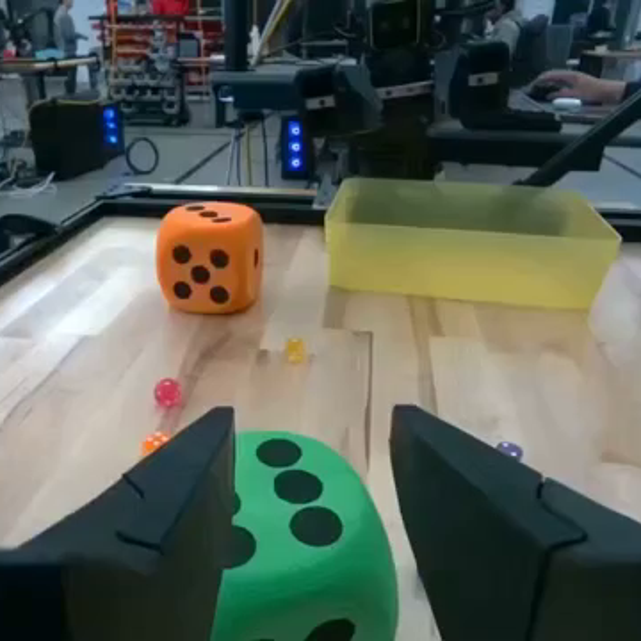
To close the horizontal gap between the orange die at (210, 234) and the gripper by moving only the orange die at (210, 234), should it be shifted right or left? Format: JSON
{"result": "right"}

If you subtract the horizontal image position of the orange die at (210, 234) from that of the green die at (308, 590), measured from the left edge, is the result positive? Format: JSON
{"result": "yes"}

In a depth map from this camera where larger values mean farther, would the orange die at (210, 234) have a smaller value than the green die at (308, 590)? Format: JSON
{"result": "no"}

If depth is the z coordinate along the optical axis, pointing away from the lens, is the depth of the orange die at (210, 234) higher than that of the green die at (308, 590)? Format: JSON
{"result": "yes"}

